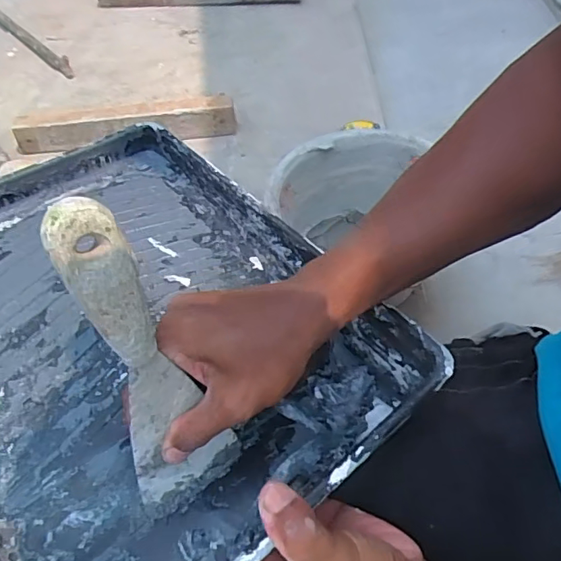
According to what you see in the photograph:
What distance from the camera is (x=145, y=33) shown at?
3.657 ft

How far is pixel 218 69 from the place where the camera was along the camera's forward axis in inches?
42.30

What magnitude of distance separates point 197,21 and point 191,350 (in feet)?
3.43

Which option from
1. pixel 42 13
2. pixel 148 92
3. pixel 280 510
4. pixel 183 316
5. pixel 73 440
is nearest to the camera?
pixel 280 510

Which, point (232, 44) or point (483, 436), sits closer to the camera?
point (483, 436)

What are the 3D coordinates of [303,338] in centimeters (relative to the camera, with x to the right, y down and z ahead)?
(1.3, 3.2, 29.2)

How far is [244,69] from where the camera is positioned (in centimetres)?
108.0

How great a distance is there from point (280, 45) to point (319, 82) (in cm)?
13.8

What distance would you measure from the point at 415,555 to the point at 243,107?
34.12 inches

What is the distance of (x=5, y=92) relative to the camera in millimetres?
1042

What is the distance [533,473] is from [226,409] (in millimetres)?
200

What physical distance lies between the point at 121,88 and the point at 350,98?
0.45m

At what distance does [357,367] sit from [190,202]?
20.6cm

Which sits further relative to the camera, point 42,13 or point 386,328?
point 42,13

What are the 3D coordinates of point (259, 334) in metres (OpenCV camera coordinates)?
(-0.011, 0.029, 0.287)

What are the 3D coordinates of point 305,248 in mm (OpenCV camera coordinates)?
(18, -24, 391)

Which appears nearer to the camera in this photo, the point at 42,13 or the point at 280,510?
the point at 280,510

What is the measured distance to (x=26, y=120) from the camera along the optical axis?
2.973ft

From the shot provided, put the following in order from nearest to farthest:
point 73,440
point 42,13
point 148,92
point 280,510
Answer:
point 280,510 → point 73,440 → point 148,92 → point 42,13

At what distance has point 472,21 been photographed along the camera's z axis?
112.8 cm

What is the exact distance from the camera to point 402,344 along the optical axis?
0.35m

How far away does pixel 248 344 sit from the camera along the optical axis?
285 millimetres

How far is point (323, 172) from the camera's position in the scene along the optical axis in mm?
726
